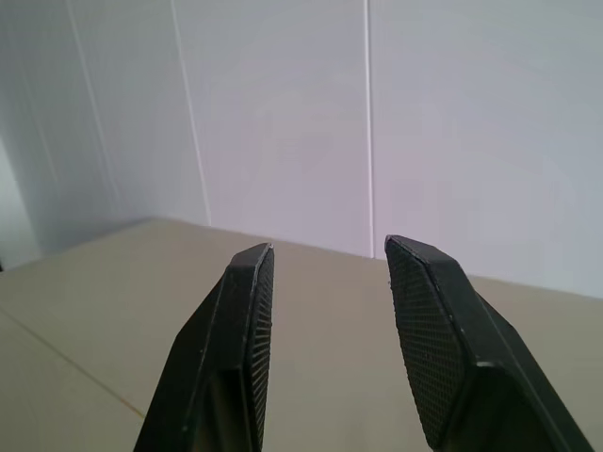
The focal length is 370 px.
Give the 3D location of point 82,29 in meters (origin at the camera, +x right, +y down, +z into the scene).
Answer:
(-0.505, -0.463, 0.864)

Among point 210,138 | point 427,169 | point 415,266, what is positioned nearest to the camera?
point 415,266

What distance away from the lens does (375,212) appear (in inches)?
21.76

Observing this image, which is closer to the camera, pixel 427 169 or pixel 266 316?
pixel 266 316

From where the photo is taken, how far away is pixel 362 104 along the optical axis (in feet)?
1.685

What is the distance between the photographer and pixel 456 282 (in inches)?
2.72

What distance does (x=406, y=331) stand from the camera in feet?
0.267

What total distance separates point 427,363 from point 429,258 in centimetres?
2.0

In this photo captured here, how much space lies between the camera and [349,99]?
1.715ft

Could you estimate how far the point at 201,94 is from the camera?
710mm

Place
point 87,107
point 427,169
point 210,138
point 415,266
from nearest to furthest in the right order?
point 415,266 < point 427,169 < point 210,138 < point 87,107

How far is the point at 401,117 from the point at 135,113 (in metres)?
0.632

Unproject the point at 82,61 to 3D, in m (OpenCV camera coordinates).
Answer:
(-0.526, -0.403, 0.900)

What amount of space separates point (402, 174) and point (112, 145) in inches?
29.79

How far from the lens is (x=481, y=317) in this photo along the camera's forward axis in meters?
0.062

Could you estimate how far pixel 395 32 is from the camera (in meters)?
0.459

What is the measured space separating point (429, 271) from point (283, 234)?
0.618 m

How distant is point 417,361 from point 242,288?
3.8 cm

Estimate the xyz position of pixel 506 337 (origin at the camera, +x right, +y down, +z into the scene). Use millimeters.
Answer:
(34, 18, 60)

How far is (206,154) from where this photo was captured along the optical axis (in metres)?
0.752

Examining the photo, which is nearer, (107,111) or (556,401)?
(556,401)

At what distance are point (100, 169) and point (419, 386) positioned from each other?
3.631 ft

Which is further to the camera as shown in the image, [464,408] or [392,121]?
[392,121]
